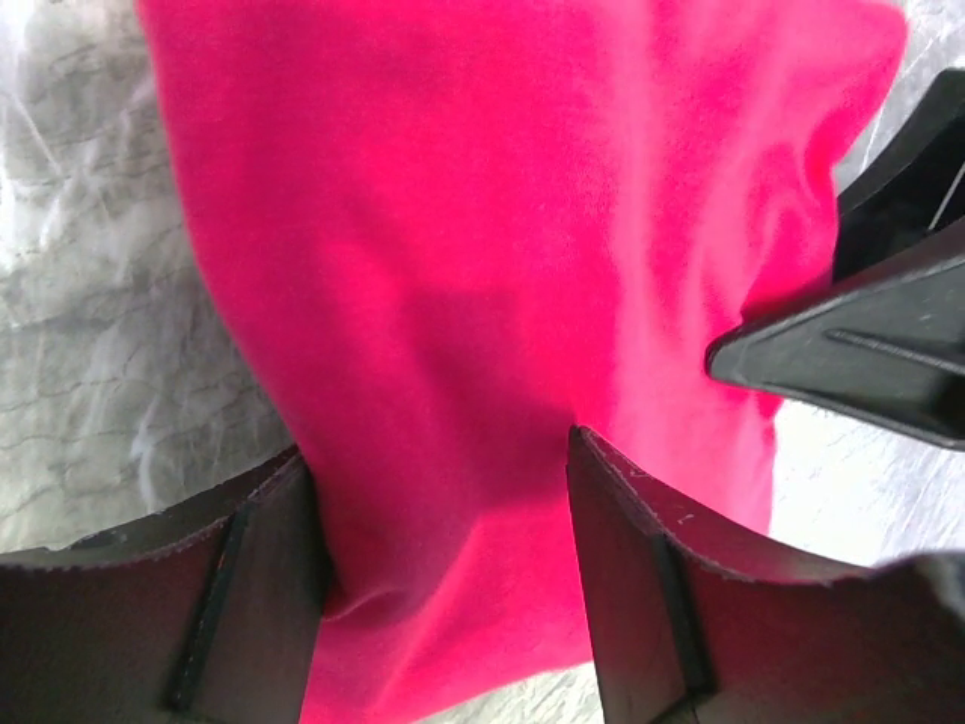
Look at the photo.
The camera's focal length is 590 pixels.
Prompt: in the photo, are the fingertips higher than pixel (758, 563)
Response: yes

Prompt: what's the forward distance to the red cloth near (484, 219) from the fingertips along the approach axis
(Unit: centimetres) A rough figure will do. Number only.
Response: 3

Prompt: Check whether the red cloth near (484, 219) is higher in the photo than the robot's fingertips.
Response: yes

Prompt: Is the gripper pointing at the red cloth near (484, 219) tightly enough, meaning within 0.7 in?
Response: no

